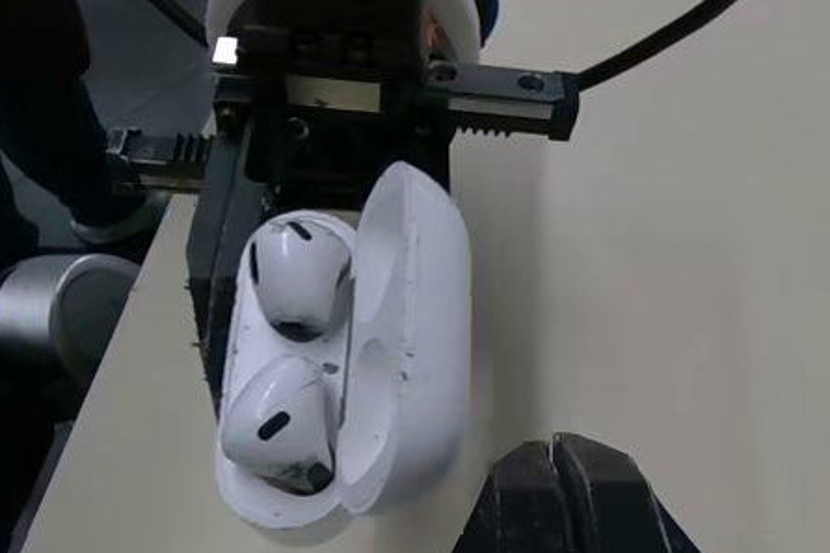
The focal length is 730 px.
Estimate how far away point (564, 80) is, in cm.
15.8
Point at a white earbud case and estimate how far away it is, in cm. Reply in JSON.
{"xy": [391, 352], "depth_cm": 9.3}
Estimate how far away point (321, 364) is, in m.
0.109
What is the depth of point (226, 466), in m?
0.107
